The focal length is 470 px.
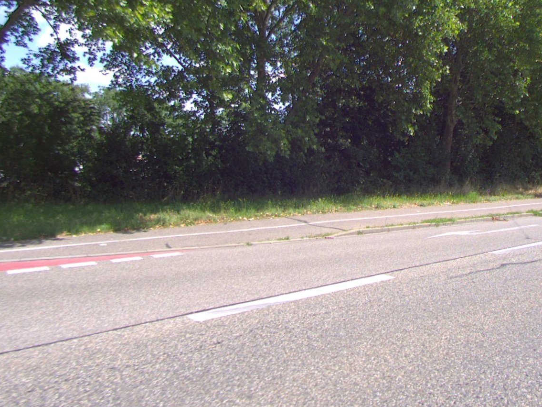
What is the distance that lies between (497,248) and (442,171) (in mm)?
17077

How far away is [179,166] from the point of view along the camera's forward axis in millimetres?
17787

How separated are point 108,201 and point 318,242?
31.1 ft

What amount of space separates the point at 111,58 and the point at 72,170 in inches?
347

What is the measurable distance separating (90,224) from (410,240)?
23.0 feet

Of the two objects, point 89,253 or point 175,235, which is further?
point 175,235

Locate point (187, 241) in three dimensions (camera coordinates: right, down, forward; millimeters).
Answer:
(-1681, 729, 9928)

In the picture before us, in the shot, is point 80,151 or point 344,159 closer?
point 80,151

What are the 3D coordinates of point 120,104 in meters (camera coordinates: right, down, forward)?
(-6.77, -4.30, 21.65)

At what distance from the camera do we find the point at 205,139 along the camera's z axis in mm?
18723

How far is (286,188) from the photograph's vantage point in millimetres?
20181

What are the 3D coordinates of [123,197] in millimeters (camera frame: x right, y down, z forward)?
(-5175, -244, 17213)

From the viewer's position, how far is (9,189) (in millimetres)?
15653

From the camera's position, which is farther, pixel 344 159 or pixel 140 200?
pixel 344 159

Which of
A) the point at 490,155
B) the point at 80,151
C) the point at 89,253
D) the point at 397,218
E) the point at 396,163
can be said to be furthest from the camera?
the point at 490,155

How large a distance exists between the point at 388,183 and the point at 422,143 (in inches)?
167

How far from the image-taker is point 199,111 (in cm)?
2735

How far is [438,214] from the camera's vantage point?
1454cm

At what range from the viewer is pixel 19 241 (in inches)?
379

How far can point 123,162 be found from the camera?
17.1 metres

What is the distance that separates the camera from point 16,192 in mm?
15913

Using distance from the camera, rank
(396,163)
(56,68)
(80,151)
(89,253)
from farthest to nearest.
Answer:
(396,163) → (56,68) → (80,151) → (89,253)

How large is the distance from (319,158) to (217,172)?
4.99 m
